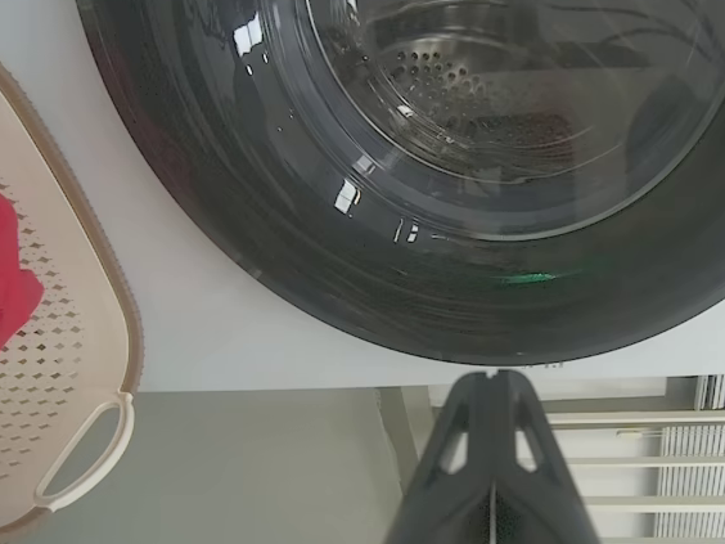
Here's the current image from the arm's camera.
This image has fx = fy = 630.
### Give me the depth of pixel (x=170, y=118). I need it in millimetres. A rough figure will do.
approx. 436 millimetres

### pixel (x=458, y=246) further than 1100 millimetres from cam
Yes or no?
no

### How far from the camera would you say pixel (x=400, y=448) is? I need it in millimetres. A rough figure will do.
approx. 1742 millimetres

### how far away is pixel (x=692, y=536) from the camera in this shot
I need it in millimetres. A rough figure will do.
approx. 1869 millimetres

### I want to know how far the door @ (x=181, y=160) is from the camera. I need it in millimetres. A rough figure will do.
approx. 448 millimetres

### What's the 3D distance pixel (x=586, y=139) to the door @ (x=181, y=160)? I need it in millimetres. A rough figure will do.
approx. 276 millimetres

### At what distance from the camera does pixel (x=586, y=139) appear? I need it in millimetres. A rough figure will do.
approx. 436 millimetres

